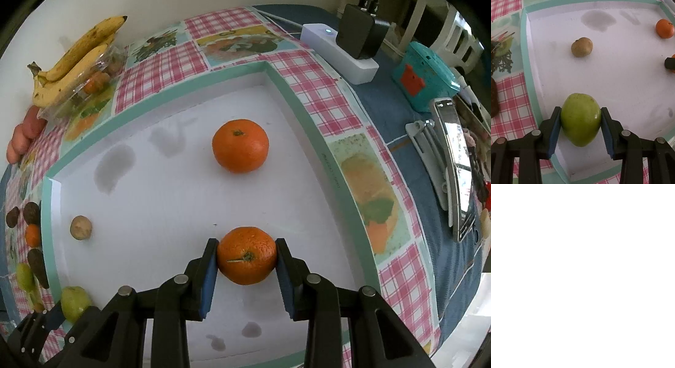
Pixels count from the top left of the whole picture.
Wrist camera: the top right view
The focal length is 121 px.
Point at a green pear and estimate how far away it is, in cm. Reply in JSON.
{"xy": [581, 120], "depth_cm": 9.4}
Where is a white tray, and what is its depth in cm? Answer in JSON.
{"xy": [626, 81], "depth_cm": 14.9}
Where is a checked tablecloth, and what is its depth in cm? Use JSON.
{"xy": [506, 4], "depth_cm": 17.7}
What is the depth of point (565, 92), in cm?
13.8
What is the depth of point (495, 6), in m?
0.18
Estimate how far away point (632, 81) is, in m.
0.15
